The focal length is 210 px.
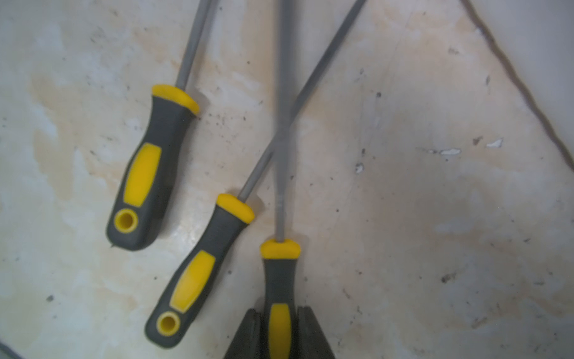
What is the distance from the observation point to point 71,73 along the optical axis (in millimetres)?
85

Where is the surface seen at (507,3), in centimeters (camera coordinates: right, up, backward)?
(9.4, 7.0, -9.6)

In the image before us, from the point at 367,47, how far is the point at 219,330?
131 mm

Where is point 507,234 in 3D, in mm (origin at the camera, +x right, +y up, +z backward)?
(102, -24, -101)

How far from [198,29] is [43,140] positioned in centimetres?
7.7

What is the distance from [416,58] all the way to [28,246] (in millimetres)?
182

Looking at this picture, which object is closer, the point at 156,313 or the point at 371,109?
the point at 156,313

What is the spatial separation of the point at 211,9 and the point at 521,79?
5.46 inches

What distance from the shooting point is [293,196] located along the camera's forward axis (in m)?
0.092

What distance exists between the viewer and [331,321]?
3.68 inches

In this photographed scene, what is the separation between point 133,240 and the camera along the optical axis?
73 millimetres

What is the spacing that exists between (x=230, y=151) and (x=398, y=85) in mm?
78

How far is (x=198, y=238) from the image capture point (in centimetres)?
8.8

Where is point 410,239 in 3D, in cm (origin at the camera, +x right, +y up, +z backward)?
(5.6, -2.5, -9.7)

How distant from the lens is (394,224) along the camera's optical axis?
0.316 ft

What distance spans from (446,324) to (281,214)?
9.1cm

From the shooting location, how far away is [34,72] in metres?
0.084

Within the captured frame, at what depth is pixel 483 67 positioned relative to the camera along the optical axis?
3.90 inches

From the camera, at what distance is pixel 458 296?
9.9cm
